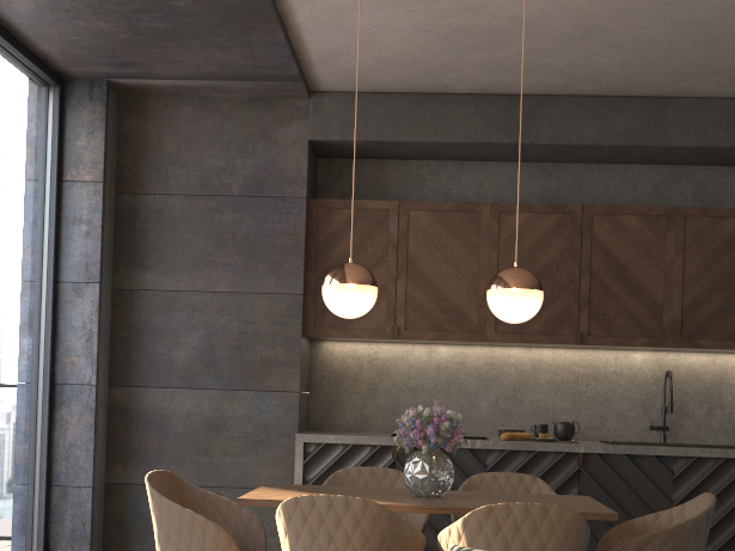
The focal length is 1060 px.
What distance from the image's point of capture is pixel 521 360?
22.5ft

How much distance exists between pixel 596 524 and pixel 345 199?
2636 mm

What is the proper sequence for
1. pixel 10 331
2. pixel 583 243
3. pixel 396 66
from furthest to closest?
pixel 583 243 > pixel 396 66 > pixel 10 331

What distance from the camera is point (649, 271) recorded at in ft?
21.4

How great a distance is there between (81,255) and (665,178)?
3702mm

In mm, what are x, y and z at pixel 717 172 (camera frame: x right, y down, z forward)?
(2256, -655, 6917)

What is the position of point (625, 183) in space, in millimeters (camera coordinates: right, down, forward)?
(1672, -589, 6945)

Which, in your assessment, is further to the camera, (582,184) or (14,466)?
(582,184)

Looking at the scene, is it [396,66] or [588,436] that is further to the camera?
[588,436]

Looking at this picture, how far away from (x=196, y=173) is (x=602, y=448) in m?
2.98

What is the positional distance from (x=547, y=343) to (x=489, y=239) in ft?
2.42

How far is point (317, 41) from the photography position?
5751 millimetres

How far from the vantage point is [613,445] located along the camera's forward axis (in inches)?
243

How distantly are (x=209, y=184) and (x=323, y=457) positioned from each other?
5.98 feet

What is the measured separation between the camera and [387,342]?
692 centimetres

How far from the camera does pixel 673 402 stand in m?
6.76

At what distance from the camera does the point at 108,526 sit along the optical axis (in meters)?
6.40

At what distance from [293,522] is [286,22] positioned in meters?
2.83

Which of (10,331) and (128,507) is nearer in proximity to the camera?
(10,331)

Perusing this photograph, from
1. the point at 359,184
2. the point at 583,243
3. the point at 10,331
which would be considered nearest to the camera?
the point at 10,331

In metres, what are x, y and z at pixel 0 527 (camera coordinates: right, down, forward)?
(-1.96, 1.34, 5.52)

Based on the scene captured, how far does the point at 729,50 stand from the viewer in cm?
568

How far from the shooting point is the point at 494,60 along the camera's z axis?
596 centimetres
